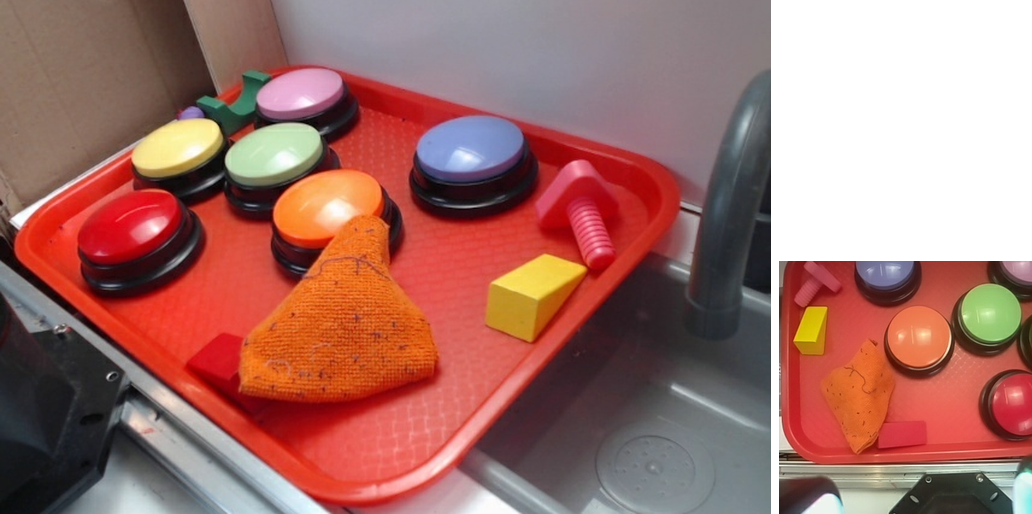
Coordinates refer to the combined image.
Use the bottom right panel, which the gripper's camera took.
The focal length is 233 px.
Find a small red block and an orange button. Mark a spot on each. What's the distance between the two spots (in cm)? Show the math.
Small red block: pixel (902, 434), depth ≈ 28.4 cm
Orange button: pixel (919, 338), depth ≈ 26.5 cm
Gap across the image ≈ 11.3 cm
Depth gap = 28.4 - 26.5 = 1.9 cm
Straight-line distance = √(gap across the image² + depth gap²) = √(11.3² + 1.9²) = 11.5 cm
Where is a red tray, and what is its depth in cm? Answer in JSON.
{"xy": [952, 437], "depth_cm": 29.7}
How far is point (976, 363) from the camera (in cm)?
30.0
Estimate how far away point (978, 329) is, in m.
0.268
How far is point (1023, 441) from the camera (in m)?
0.302
